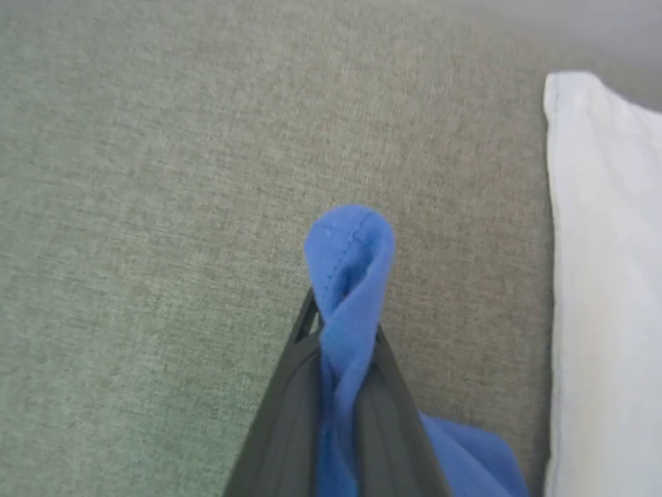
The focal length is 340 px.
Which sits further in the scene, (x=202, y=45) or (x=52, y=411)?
(x=202, y=45)

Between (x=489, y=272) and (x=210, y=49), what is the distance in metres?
0.164

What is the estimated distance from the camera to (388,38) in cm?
16.4

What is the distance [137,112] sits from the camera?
0.149 meters

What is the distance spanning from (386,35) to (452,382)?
0.545 feet

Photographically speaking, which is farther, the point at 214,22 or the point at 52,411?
the point at 214,22

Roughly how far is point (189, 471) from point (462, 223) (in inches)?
5.74

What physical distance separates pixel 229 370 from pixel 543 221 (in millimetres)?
151

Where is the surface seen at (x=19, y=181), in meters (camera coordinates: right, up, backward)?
(-0.125, 0.027, -0.138)

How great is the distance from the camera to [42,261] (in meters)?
0.133

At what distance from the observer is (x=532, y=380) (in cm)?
14.1

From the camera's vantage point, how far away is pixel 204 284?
5.42 inches

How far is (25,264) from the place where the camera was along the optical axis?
133 millimetres

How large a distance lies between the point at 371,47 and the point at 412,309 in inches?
5.02

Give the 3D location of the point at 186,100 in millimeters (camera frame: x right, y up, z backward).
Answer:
(-64, 66, -151)

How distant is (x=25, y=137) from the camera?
0.462ft

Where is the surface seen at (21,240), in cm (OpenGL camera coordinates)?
(-12.1, 0.3, -13.4)

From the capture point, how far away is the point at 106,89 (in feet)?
0.490

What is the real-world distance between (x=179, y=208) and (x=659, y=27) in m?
0.322

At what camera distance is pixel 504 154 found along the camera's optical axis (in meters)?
0.155
